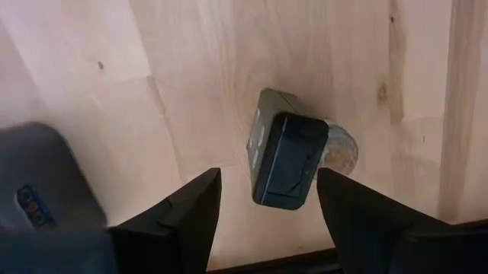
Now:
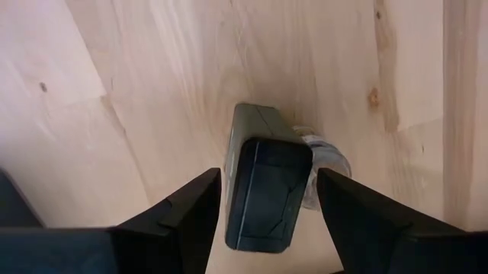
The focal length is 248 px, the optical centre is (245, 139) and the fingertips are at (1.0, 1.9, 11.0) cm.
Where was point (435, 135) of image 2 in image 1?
[435, 128]
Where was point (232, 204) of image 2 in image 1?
[261, 165]
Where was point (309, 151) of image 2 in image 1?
[326, 126]
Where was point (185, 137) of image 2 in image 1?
[216, 116]
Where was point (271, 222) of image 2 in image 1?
[290, 183]
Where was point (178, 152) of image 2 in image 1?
[208, 129]
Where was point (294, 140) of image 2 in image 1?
[315, 117]
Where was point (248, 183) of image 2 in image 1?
[276, 148]
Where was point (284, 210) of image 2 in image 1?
[302, 173]
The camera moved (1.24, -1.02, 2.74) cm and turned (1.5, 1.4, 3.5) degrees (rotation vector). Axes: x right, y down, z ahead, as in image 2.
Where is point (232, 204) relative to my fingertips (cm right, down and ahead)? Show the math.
Same point in image 1: (261, 165)
Lens distortion: small
Without the rotation = (261, 165) rotated by (-1.5, -1.4, -3.5) degrees = (257, 171)
Shift in y = 171 - 204 = -33 px
Pixels from centre = 171 - 139 = 32 px
Depth = (focal length · move down - pixels from centre · move ahead) / shift = (248 · (-1.02) - 32 · 2.74) / (-33) = (-252.96 - 87.68) / (-33) = -340.64 / (-33) = 10.3 cm
Right of the camera = (x - centre x) · depth / focal length = (232 - 245) · 10.3 / 248 = -0.5 cm
Down from the camera = (y - centre y) · depth / focal length = (204 - 139) · 10.3 / 248 = 2.7 cm
Offset = (right, down, depth) - fingertips = (-0.5, 2.7, 10.3) - (1.0, 1.9, 11.0) = (-1.5, 0.8, -0.7) cm
If I closed now, would that point be between the fingertips? yes
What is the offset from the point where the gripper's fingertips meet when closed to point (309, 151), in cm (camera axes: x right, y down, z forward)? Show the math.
Same point in image 1: (326, 126)
Lens distortion: small
Without the rotation = (326, 126) rotated by (-1.5, -1.4, -3.5) degrees = (319, 128)
Shift in y = 128 - 151 = -23 px
Pixels from centre = 128 - 139 = -11 px
Depth = (focal length · move down - pixels from centre · move ahead) / shift = (248 · (-1.02) - (-11) · 2.74) / (-23) = (-252.96 - (-30.14)) / (-23) = -222.82 / (-23) = 9.7 cm
Right of the camera = (x - centre x) · depth / focal length = (309 - 245) · 9.7 / 248 = 2.5 cm
Down from the camera = (y - centre y) · depth / focal length = (151 - 139) · 9.7 / 248 = 0.5 cm
Offset = (right, down, depth) - fingertips = (2.5, 0.5, 9.7) - (1.0, 1.9, 11.0) = (1.5, -1.4, -1.3) cm
If I closed now, would that point be between the fingertips? maybe
